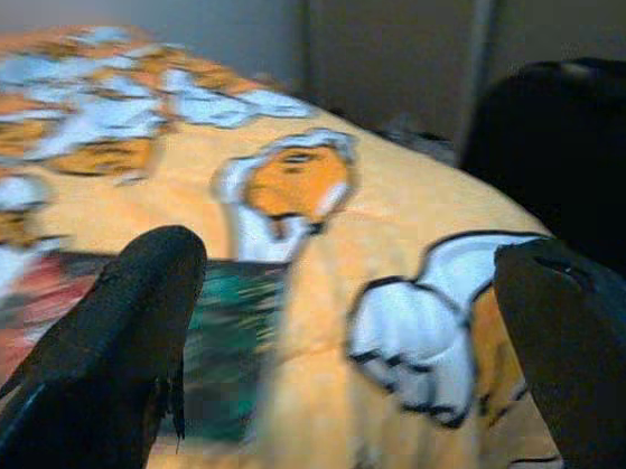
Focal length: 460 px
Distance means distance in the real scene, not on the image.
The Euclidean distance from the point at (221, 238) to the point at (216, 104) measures 339 millimeters.
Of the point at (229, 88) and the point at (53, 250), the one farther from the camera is the point at (229, 88).
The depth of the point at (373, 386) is 295 millimeters.
